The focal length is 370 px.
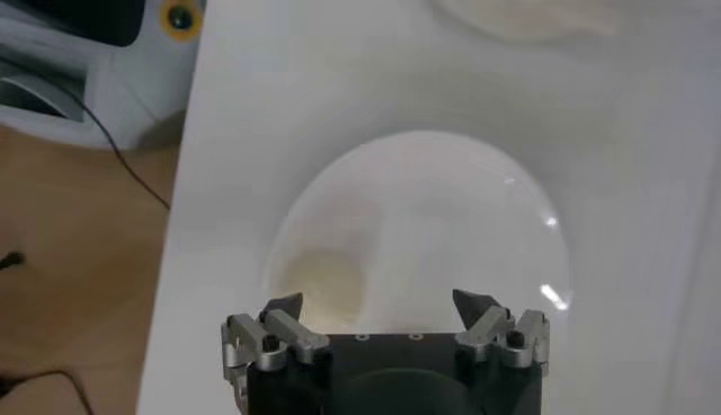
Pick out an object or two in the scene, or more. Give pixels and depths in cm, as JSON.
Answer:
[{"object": "plate", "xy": [451, 227], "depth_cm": 38.0}]

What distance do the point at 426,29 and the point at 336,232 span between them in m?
0.219

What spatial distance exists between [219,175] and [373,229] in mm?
152

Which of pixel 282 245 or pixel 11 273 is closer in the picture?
pixel 282 245

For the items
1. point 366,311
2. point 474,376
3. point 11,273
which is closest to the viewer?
point 474,376

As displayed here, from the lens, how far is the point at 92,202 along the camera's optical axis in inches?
38.85

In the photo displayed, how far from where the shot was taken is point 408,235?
37.2 cm

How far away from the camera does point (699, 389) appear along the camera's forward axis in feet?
1.512

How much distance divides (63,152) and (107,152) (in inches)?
4.30

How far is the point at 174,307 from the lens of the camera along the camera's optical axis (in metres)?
0.338

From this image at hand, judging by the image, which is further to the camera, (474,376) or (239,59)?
(239,59)

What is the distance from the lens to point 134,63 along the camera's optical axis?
77.1 centimetres

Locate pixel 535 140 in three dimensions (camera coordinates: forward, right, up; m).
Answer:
(0.395, 0.184, 0.079)

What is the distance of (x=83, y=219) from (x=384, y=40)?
101.1 centimetres

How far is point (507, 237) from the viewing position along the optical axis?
0.389 metres

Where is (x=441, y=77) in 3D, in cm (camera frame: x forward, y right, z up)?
(37.2, 7.8, 13.8)

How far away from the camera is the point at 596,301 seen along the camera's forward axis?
423mm

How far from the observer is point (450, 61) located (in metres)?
0.372
